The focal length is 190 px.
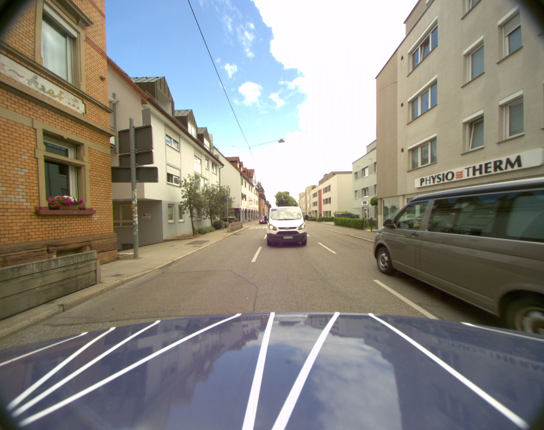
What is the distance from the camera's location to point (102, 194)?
6434mm

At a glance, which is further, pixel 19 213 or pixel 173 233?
pixel 173 233

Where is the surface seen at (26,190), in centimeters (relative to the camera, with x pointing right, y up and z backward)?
(-580, 62, -449)

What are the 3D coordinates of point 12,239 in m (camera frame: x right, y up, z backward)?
(-5.79, -0.50, -4.25)

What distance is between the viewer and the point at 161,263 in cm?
717

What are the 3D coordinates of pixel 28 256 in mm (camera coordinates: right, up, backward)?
(-5726, -912, -4464)

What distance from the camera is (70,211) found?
17.6ft

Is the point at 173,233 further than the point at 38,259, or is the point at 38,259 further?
the point at 173,233

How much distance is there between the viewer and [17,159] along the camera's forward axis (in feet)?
14.2

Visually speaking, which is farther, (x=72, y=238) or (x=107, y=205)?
(x=107, y=205)

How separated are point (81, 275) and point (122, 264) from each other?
3.20m

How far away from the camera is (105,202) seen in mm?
6547

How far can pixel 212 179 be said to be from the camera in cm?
2304

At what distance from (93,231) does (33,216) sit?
5.31 feet

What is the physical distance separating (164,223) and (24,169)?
9.20 metres

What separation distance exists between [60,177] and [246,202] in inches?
1323

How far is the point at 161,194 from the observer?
13.0 metres

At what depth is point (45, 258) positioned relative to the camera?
4.80m

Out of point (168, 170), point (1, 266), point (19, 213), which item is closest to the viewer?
point (1, 266)

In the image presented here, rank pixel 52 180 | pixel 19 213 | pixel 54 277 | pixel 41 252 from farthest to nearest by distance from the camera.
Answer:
pixel 52 180, pixel 41 252, pixel 19 213, pixel 54 277

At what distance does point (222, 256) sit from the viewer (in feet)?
26.8

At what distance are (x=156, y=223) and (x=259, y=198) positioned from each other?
49.9 m

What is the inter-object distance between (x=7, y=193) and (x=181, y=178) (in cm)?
1196
